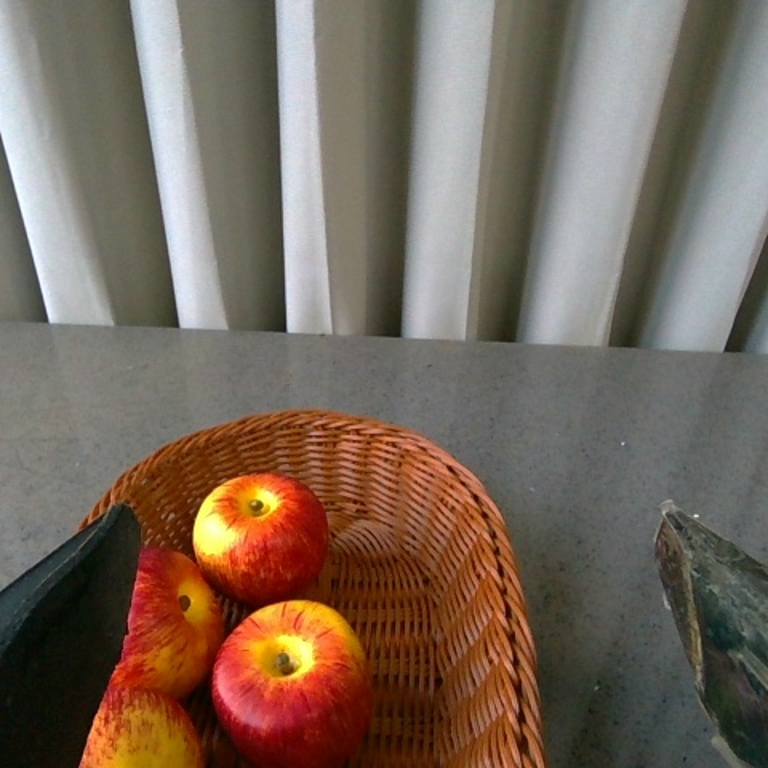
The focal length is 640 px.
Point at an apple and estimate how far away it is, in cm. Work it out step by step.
Location: (290, 687)
Opposite edges: (212, 684), (372, 684)
Span in pixels = 372 − 212 = 160 px
True span ≈ 6.7 cm
Distance from the camera = focal length × true span ÷ span in pixels = 640 × 6.7 ÷ 160 = 26.8 cm
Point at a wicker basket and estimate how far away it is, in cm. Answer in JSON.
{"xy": [421, 575], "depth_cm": 38.4}
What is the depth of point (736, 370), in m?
0.63
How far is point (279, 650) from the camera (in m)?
0.27
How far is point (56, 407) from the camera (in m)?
0.58
